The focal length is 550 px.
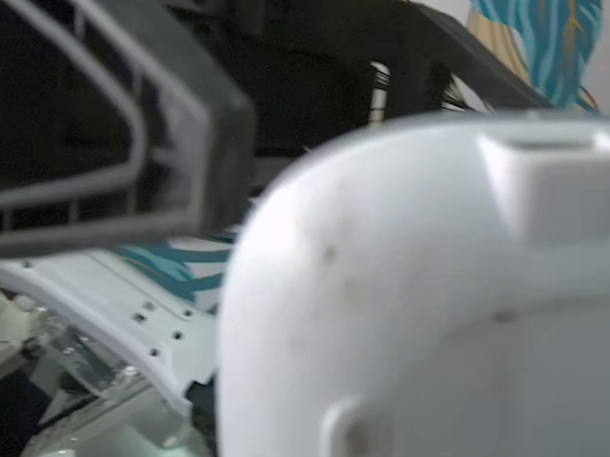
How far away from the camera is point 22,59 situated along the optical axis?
4.17 inches

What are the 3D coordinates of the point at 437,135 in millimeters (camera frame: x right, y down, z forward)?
(10, -7, 40)

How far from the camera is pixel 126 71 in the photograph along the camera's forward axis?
0.076 meters

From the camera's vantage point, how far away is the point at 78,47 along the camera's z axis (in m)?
0.081

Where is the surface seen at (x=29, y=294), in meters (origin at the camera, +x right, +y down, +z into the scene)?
(-0.192, 0.043, 0.470)

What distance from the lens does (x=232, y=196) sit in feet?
0.222

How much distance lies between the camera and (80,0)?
0.078 m

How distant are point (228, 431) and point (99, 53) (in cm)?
5.1

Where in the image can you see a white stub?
(551,180)

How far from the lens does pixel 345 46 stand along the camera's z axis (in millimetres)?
160

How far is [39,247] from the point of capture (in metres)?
0.092

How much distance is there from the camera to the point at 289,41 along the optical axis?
0.493 feet
